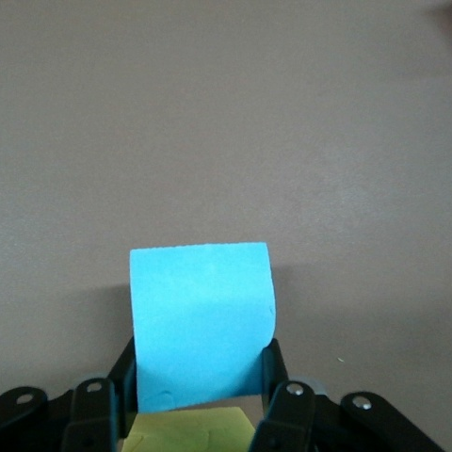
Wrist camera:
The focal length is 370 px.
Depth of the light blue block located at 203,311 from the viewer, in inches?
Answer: 5.4 inches
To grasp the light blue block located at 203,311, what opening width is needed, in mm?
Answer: 54 millimeters
